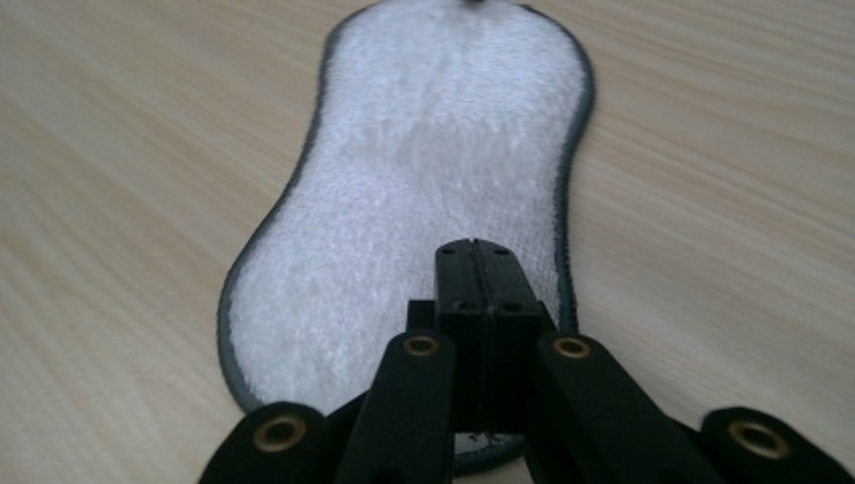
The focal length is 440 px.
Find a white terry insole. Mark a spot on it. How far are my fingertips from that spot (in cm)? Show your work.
Where the fingertips would meet: pixel (461, 267), depth ≈ 11.2 cm
White terry insole: pixel (454, 97), depth ≈ 16.8 cm
Ahead = object depth − fingertip depth = 16.8 − 11.2 = 5.6 cm
Right of the fingertips ≈ 0.2 cm
Down from the fingertips ≈ -6.2 cm
Distance = √(ahead² + right² + down²) = √(5.6² + 0.2² + (-6.2)²) = 8.4 cm
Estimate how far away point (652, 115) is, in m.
0.156
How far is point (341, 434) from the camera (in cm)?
6.1
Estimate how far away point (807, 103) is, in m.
0.153
